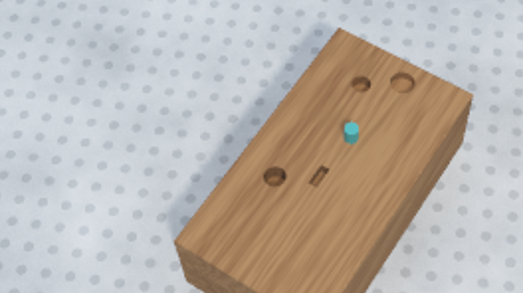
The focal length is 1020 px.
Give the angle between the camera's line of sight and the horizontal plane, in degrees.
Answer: 60
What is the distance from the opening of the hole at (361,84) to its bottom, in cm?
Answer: 0.7
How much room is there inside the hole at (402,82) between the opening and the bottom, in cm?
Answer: 0.6
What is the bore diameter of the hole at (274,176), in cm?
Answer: 1.1
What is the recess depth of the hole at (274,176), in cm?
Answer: 1.0
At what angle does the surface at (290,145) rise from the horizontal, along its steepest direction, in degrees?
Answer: 0
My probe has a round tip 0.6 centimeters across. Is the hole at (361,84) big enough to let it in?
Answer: yep
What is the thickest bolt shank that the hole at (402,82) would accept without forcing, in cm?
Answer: 1.3
